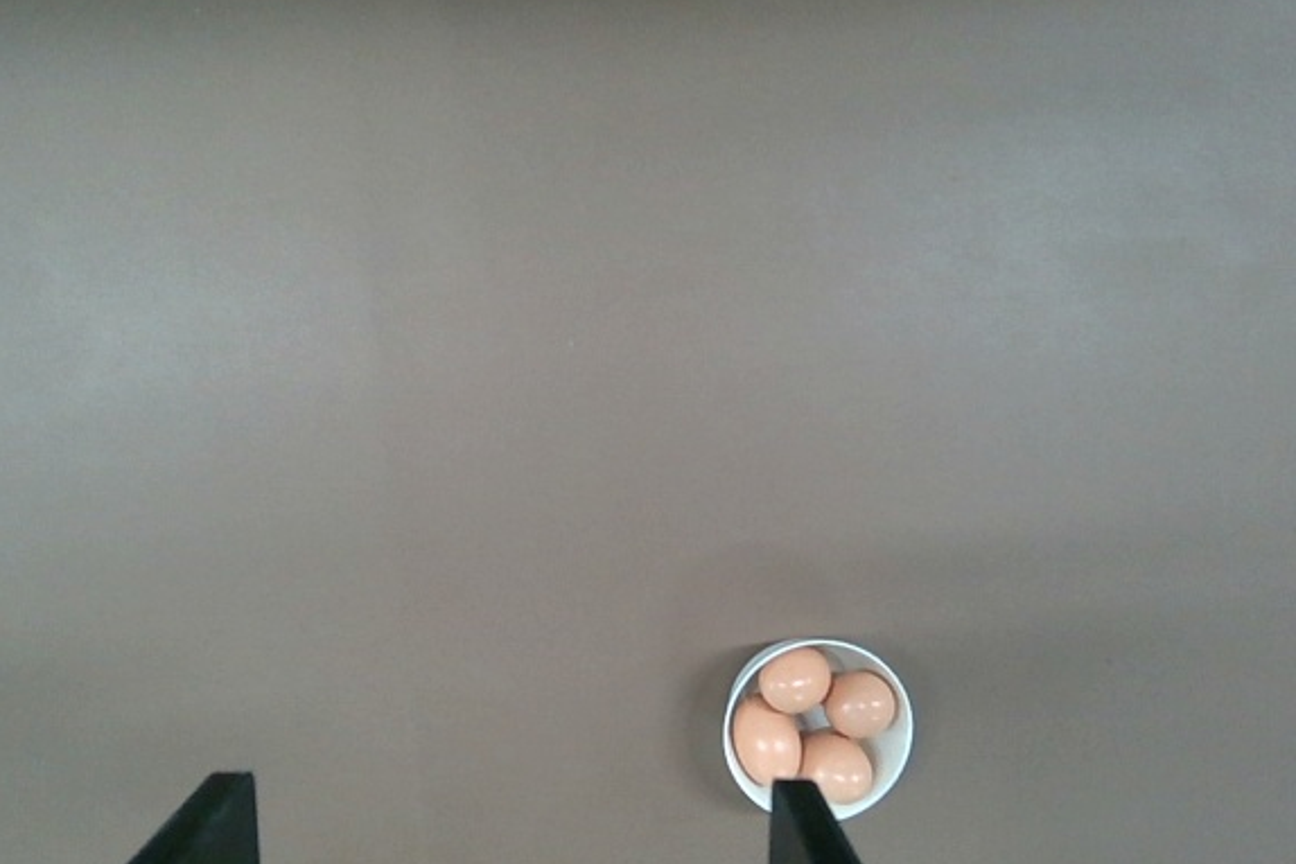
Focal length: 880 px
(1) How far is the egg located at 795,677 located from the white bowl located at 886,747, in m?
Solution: 0.077 meters.
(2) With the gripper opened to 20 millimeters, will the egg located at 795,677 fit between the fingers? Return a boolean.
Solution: False
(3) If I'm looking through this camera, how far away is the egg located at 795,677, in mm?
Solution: 535 millimeters.
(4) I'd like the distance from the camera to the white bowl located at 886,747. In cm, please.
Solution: 54.6 centimeters.
